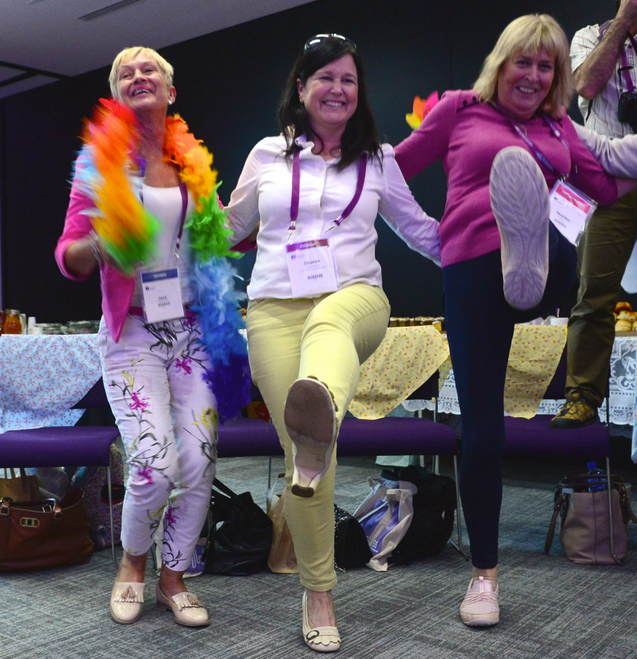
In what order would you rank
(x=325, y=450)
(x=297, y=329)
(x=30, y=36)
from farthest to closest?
(x=30, y=36) → (x=297, y=329) → (x=325, y=450)

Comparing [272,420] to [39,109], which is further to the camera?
[39,109]

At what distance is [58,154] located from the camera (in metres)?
8.45

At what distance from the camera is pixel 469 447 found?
6.43 feet

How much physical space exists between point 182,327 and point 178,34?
19.4 ft

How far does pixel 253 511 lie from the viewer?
8.86 feet

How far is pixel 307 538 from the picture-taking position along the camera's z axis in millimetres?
1801

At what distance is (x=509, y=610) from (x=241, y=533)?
3.26ft

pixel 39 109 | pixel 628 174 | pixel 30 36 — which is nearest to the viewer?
pixel 628 174

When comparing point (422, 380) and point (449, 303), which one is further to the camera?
point (422, 380)

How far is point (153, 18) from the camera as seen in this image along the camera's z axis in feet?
22.2

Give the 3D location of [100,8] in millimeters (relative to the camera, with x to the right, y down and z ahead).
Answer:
(-1997, -2939, 6598)

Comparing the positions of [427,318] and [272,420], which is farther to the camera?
[427,318]

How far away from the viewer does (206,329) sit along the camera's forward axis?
6.74 feet

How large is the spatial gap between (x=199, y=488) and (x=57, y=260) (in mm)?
735

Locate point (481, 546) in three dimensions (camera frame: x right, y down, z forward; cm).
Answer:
(45, 60, 201)

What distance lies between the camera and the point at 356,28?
588 cm

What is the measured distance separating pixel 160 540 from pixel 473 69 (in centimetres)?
418

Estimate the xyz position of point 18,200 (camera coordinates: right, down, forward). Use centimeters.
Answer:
(-363, -156, 873)

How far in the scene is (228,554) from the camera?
2623mm

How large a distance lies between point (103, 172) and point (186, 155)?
29 centimetres

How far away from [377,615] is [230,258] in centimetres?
116

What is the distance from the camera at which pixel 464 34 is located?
534 centimetres
